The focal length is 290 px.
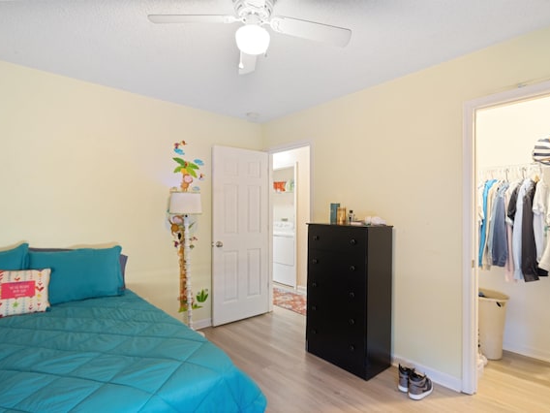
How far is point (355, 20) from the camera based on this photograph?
1772mm

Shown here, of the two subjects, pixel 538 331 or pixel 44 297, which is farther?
pixel 538 331

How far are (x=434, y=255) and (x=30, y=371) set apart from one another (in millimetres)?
2542

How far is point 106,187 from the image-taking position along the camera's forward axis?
113 inches

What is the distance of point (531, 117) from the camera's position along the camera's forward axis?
8.84 ft

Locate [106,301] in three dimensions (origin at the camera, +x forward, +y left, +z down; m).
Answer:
(2.24, 1.26, 0.71)

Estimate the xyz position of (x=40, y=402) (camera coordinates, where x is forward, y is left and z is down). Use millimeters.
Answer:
(1074, 830, 695)

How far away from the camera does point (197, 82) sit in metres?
2.72

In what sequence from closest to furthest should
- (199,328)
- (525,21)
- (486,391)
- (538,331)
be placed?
(525,21), (486,391), (538,331), (199,328)

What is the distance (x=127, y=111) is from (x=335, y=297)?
8.78 feet

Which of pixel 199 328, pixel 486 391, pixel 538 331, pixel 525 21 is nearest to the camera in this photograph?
pixel 525 21

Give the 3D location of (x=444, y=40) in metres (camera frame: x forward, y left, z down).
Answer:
(1.94, -1.15, -1.12)

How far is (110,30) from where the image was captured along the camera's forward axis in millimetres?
1941

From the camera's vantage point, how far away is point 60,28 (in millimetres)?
1947

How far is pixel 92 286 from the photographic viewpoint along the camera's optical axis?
7.71 feet

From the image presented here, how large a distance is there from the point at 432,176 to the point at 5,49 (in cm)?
337

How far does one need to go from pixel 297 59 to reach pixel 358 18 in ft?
2.00

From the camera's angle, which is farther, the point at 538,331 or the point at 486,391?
the point at 538,331

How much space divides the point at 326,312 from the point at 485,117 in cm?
254

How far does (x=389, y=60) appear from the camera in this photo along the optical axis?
7.35ft

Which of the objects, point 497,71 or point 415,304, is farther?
point 415,304

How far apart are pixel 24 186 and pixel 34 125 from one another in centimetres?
52

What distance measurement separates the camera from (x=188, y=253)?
3.09 metres
